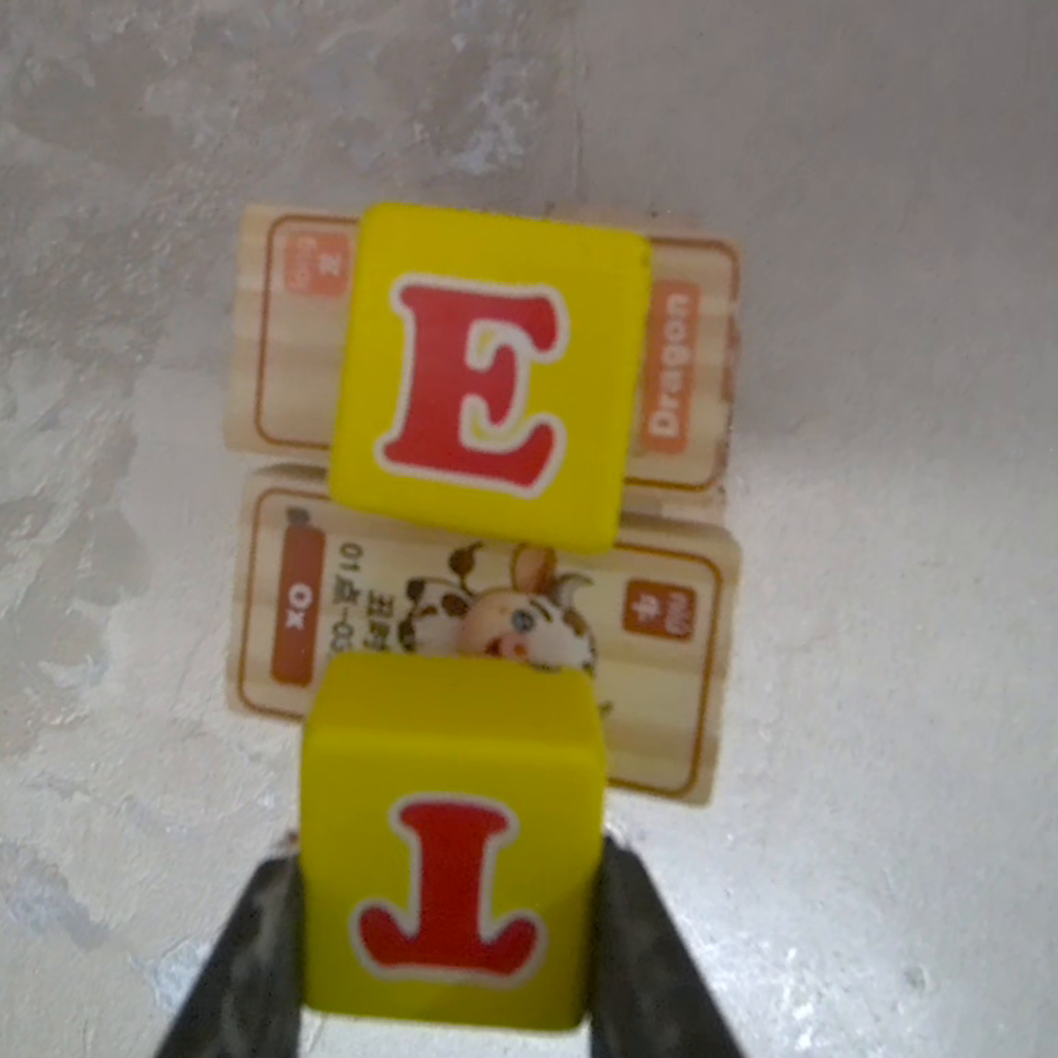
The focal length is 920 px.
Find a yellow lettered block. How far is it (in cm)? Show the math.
Location: (454, 753)
Edge pixels: (301, 830), (601, 849)
Apparent span = √((601 - 301)² + (849 - 830)²) = 301 px
Actual span ≈ 2.9 cm
Depth = focal length · actual span / apparent span = 920 · 2.9 / 301 = 8.9 cm
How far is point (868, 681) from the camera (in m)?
0.171
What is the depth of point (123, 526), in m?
0.196
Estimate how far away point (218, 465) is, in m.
0.192
